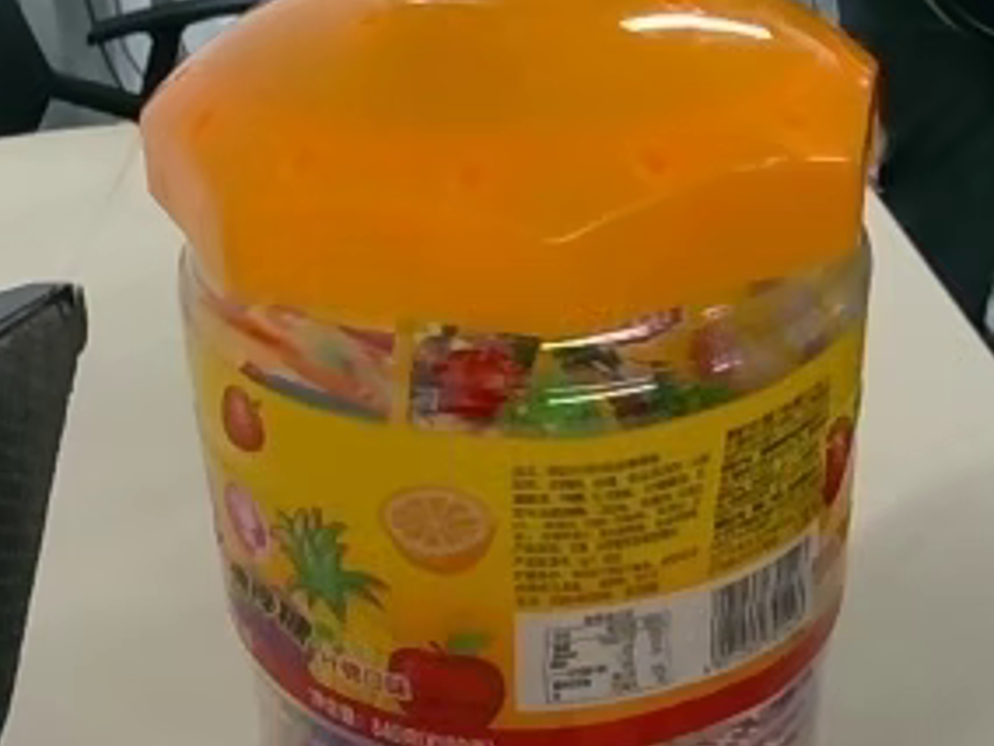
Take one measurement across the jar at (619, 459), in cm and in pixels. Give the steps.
Physical size ≈ 11.3 cm
Endpoints: (204, 447), (848, 467)
Size in the image = √((848 − 204)² + (467 − 447)²) = 644 px
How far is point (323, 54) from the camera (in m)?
0.219
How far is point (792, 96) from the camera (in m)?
0.217
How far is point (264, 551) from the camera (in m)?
0.242
